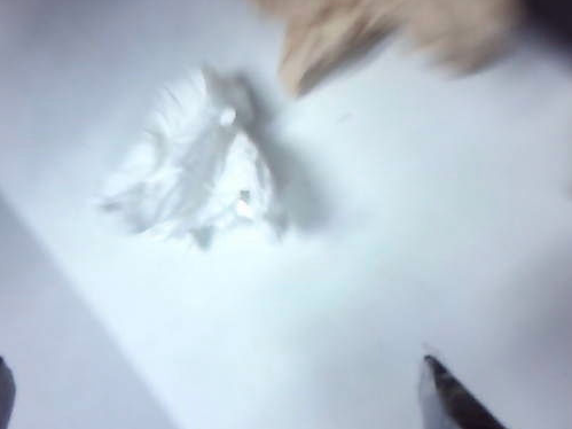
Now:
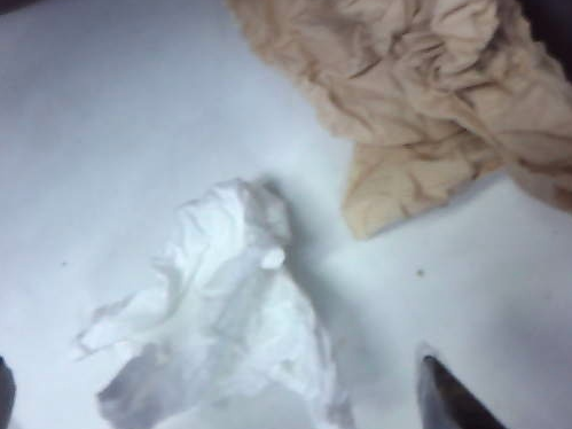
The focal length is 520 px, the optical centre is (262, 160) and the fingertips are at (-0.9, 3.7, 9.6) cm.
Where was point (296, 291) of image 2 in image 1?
[247, 142]
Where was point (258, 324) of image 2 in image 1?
[222, 169]
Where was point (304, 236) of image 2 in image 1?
[265, 115]
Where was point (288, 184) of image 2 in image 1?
[251, 76]
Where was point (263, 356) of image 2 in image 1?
[224, 189]
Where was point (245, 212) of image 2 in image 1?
[208, 83]
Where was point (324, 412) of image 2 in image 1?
[262, 217]
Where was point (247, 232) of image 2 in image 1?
[207, 97]
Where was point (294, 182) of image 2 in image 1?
[254, 74]
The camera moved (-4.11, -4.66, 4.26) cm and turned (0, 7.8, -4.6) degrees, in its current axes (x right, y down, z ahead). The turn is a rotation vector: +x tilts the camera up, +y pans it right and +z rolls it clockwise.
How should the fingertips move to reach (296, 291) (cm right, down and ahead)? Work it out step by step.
In image 1: (247, 142)
Lens distortion: small
With the camera's turn undone = (247, 142) rotated by (0, -7.8, 4.6) degrees = (177, 138)
Parallax in y = 138 − 291 = -153 px
Pixels from centre = 138 − 160 = -22 px
Depth = (focal length × move down − pixels from centre × move ahead) ÷ parallax = (520 × (-4.66) − (-22) × 4.26) ÷ (-153) = (-2423.2 − (-93.72)) ÷ (-153) = -2329.48 ÷ (-153) = 15.2 cm
Right of the camera = (x − centre x) × depth ÷ focal length = (296 − 262) × 15.2 ÷ 520 = 1.0 cm
Down from the camera = (y − centre y) × depth ÷ focal length = (291 − 160) × 15.2 ÷ 520 = 3.8 cm
From the fingertips = (right, down, depth) − fingertips = (1.0, 3.8, 15.2) − (-0.9, 3.7, 9.6) = (1.9, 0.1, 5.6) cm
Between the fingers? no
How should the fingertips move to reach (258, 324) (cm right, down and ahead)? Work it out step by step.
In image 1: (222, 169)
Lens distortion: small
With the camera's turn undone = (222, 169) rotated by (0, -7.8, 4.6) degrees = (149, 163)
Parallax in y = 163 − 324 = -161 px
Pixels from centre = 163 − 160 = 3 px
Depth = (focal length × move down − pixels from centre × move ahead) ÷ parallax = (520 × (-4.66) − 3 × 4.26) ÷ (-161) = (-2423.2 − 12.78) ÷ (-161) = -2435.98 ÷ (-161) = 15.1 cm
Right of the camera = (x − centre x) × depth ÷ focal length = (258 − 262) × 15.1 ÷ 520 = -0.1 cm
Down from the camera = (y − centre y) × depth ÷ focal length = (324 − 160) × 15.1 ÷ 520 = 4.8 cm
From the fingertips = (right, down, depth) − fingertips = (-0.1, 4.8, 15.1) − (-0.9, 3.7, 9.6) = (0.8, 1.1, 5.5) cm
Between the fingers? no
